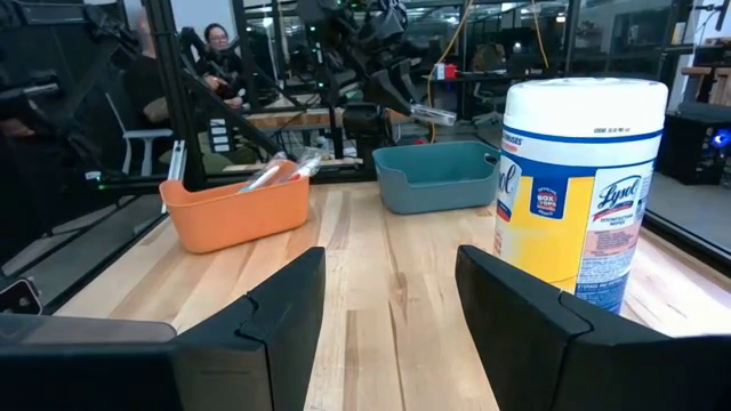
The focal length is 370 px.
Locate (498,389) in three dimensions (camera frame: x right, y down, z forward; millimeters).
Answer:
(30, 41, 83)

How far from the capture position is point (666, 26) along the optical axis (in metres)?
2.809

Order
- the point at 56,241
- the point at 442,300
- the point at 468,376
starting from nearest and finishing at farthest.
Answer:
the point at 468,376 < the point at 442,300 < the point at 56,241

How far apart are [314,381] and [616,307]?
24.7 cm

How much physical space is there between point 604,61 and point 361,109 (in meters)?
3.502

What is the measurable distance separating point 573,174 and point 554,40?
154.70 inches

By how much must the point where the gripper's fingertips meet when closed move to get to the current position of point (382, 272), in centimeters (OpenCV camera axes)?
(1.0, 5.9, 33.2)

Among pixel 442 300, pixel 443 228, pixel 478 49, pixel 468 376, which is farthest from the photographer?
pixel 478 49

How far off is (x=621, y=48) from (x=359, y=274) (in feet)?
12.264

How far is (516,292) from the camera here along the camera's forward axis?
74 mm

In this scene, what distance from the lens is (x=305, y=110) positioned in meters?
1.719

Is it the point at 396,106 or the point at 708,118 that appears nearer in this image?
the point at 396,106

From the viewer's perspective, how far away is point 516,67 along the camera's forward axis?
135.27 inches

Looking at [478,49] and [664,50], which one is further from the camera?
[478,49]

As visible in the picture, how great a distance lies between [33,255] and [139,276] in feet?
8.767

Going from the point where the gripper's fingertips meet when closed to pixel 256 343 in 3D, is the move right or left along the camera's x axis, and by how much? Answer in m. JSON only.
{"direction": "left", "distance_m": 0.027}

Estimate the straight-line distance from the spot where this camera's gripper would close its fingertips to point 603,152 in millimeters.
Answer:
185

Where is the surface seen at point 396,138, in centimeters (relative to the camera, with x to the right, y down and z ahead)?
(6.3, -13.5, 73.7)

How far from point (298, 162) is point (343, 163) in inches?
8.24

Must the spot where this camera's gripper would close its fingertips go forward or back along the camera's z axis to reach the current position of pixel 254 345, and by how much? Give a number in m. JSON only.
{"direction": "back", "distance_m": 0.053}

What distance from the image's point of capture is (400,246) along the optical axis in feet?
1.637

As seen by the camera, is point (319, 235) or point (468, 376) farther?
point (319, 235)

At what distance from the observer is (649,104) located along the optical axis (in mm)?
213

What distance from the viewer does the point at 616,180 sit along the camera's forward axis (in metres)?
0.231

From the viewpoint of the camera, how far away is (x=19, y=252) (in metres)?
2.426

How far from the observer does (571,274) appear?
270 millimetres

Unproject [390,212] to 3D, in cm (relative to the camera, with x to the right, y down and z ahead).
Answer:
(4.1, 1.0, 60.6)
